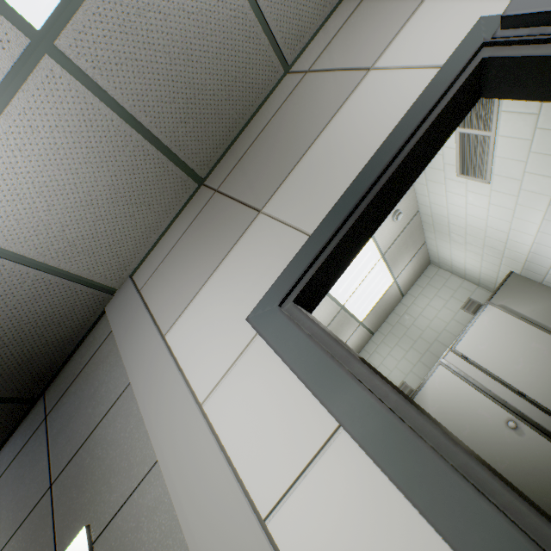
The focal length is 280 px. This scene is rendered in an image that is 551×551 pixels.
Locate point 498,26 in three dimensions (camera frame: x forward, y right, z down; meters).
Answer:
(1.15, 0.93, -1.04)

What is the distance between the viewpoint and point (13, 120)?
1286 millimetres

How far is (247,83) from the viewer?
183 centimetres

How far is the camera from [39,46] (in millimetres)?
1233

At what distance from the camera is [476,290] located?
5.16 meters

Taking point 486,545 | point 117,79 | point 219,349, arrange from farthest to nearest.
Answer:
1. point 117,79
2. point 219,349
3. point 486,545

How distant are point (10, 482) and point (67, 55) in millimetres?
2579

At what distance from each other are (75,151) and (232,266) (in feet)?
3.41

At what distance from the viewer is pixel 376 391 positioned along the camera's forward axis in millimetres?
898

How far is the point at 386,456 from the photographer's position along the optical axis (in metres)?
0.80

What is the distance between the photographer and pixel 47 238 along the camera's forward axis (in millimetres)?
1588

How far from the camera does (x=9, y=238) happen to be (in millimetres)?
1486

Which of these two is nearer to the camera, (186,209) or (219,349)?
(219,349)

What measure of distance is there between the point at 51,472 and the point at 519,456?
455 centimetres

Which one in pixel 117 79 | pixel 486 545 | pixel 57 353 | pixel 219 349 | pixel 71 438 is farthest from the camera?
pixel 57 353

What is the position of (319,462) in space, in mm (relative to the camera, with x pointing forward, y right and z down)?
(907, 146, 616)

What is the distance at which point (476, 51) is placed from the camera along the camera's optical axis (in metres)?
1.18

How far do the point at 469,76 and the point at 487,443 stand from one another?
4.08 m

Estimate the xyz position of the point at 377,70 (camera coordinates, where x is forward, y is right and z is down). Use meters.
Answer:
(1.49, 0.55, -1.11)

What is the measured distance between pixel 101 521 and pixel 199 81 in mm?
2384

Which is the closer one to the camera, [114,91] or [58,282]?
[114,91]

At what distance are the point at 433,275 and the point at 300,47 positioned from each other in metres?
5.08

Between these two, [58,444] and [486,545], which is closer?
[486,545]
